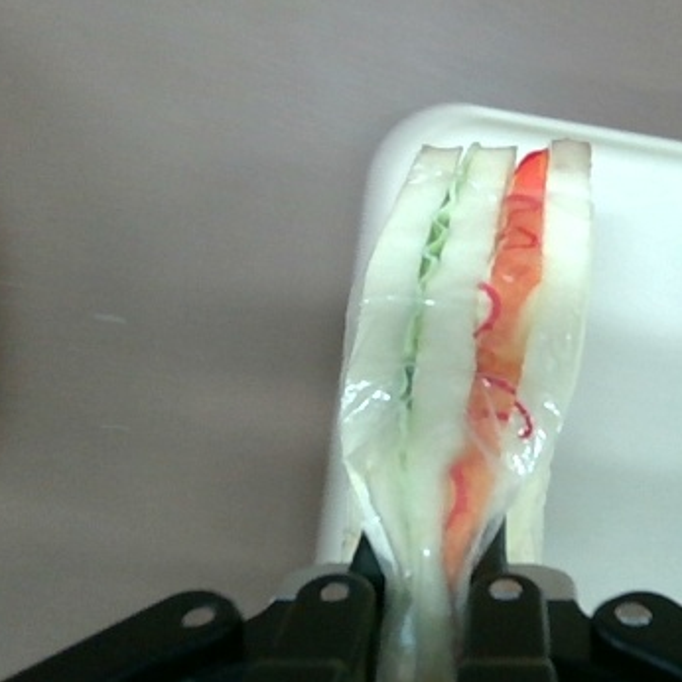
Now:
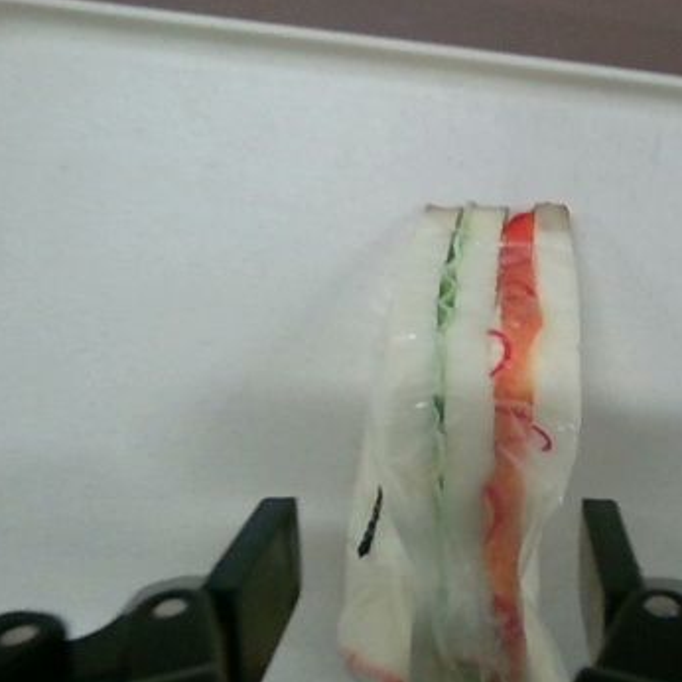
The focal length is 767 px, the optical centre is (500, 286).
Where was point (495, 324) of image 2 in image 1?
moved
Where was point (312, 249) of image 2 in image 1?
[681, 314]
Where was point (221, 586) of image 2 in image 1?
on the gripper
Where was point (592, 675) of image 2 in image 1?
on the gripper
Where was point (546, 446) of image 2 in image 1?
moved
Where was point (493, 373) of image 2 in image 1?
moved
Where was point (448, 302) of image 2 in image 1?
moved
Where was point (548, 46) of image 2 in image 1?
out of view
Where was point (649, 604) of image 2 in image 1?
on the gripper
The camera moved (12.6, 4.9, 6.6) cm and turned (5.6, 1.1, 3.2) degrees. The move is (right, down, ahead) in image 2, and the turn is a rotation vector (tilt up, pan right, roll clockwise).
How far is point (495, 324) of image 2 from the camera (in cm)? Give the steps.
Same point in image 1: it moved, so can't triangulate
Depth ≈ 19.3 cm
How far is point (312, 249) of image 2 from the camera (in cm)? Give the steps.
Same point in image 1: (681, 314)
Lens distortion: small
Without the rotation = (681, 314) rotated by (-5.6, -1.1, -3.2) degrees = (670, 379)
Shift in x = 670 − 312 = 358 px
Pixels from centre = 670 − 500 = 170 px
Depth = (focal length × move right − pixels from centre × move ahead) / shift = (767 × 12.6 − 170 × 6.6) / 358 = (9664.2 − 1122) / 358 = 8542.2 / 358 = 23.9 cm
